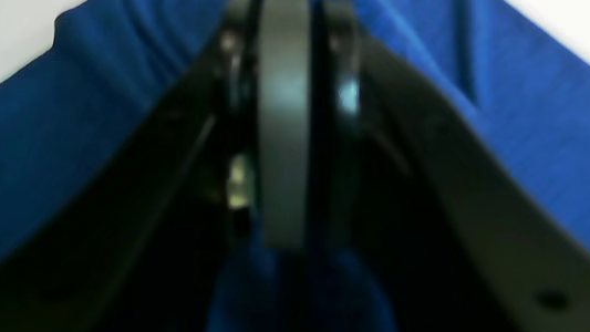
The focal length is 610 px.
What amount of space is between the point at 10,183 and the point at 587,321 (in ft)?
1.141

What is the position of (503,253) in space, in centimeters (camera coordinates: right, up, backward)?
(2.1, -0.9, -6.3)

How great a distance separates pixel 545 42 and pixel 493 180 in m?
0.346

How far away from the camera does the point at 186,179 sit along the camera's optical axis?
0.077 metres

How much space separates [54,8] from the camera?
0.399m

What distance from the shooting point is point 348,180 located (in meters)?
0.095

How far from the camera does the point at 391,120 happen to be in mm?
86

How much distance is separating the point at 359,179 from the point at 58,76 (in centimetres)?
32.8

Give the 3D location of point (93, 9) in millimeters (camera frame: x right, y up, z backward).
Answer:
(-134, 105, -396)

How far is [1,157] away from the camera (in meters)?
0.356

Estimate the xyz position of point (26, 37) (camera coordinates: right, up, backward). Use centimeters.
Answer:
(-17.6, 8.5, -39.0)

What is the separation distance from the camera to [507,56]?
0.377 metres

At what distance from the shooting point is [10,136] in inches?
14.24

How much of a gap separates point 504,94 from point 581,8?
0.093 meters

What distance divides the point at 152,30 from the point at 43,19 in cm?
7.5

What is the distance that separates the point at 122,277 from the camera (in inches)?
2.42

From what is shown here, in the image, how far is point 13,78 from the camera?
14.83 inches
